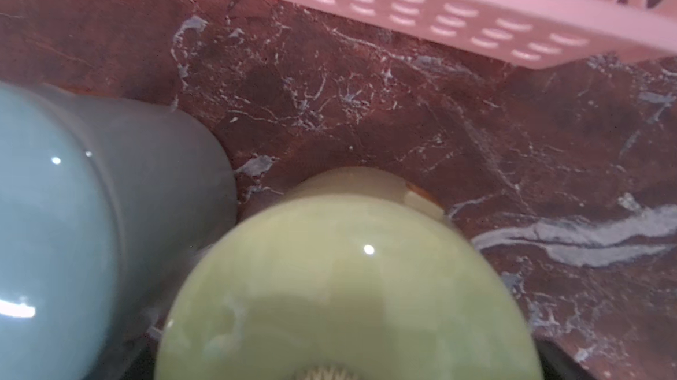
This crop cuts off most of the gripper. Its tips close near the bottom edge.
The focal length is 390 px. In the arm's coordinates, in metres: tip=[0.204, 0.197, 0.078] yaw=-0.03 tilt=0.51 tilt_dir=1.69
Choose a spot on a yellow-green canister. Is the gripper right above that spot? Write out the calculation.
Yellow-green canister: at (348, 278)
Where the gripper would land: (337, 360)
Error right in the image ~ 0.004 m
Error up in the image ~ 0.026 m
Image right, in the arm's axes = (cos(yaw), sin(yaw)) = (cos(-0.03), sin(-0.03)) = (1.000, -0.030)
Image up, in the arm's axes = (-sin(yaw), cos(yaw)) = (0.030, 1.000)
Move = error right * image right + error up * image up = 0.004 * (1.000, -0.030) + 0.026 * (0.030, 1.000) = (0.005, 0.026) m
Goal = tip + move = (0.204, 0.197) + (0.005, 0.026) = (0.209, 0.223) m
Length of the move = sqrt(0.005**2 + 0.026**2) = 0.026 m
Lined up (within 0.02 m)? 0.026 >= 0.02, so no
